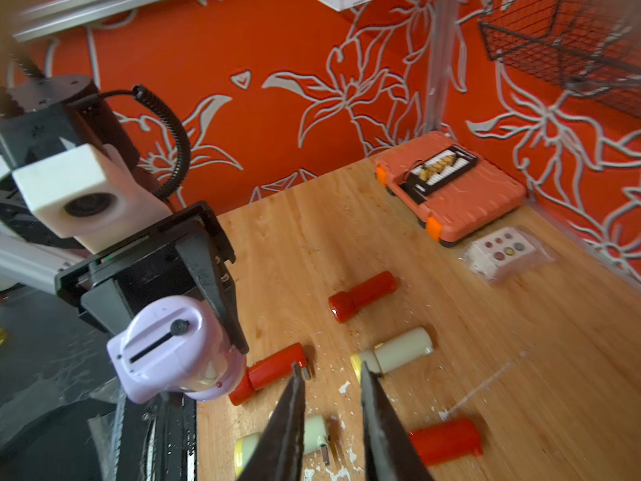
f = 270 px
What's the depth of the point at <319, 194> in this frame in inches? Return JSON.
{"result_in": 27.4}

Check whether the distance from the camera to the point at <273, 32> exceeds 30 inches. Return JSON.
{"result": false}

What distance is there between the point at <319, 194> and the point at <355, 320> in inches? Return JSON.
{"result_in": 13.2}

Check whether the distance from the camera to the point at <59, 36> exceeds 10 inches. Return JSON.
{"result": true}

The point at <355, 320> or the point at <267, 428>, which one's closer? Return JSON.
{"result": "point at <267, 428>"}

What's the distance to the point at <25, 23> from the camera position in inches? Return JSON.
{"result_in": 16.8}

